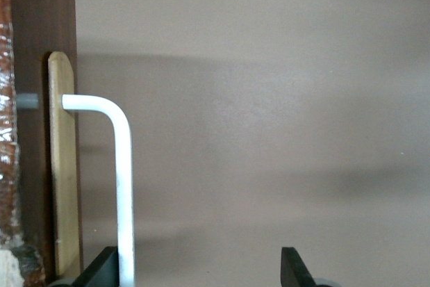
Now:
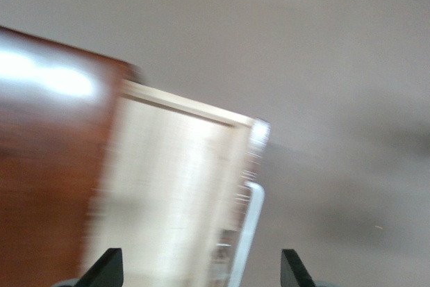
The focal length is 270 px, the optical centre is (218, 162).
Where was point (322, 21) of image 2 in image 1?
out of view
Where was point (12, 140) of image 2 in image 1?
out of view
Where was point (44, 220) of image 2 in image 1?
out of view
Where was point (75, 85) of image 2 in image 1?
out of view
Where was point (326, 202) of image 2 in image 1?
[342, 139]
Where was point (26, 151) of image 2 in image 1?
out of view
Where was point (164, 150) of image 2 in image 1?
out of view
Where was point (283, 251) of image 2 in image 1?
on the gripper
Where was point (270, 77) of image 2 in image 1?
out of view
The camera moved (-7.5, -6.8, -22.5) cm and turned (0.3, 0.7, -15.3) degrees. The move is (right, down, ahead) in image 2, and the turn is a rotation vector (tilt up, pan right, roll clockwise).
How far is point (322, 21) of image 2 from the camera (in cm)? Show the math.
Same point in image 1: out of view, so can't triangulate
Estimated depth ≈ 50.8 cm
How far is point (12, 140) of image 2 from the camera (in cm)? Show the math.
Same point in image 1: out of view, so can't triangulate
Estimated depth ≈ 25.3 cm
